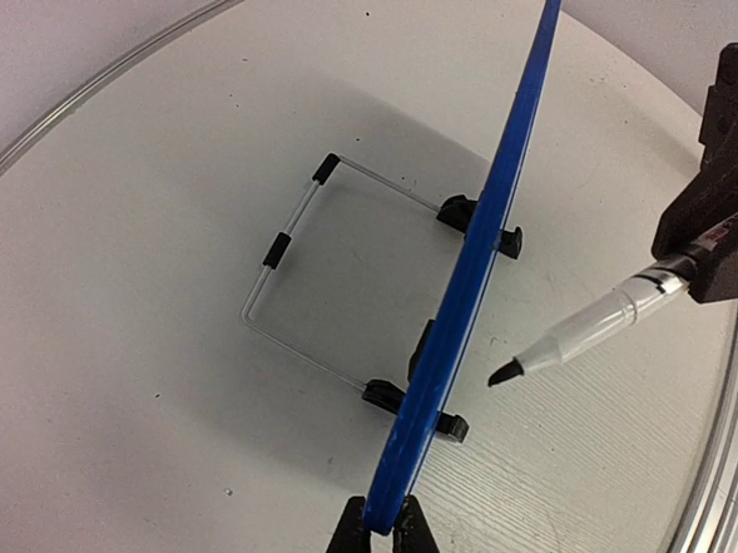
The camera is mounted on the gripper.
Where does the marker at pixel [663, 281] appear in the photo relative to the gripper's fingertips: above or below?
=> Above.
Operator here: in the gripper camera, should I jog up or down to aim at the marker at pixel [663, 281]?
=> Up.
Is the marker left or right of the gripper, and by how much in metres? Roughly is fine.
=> Right 0.06 metres.
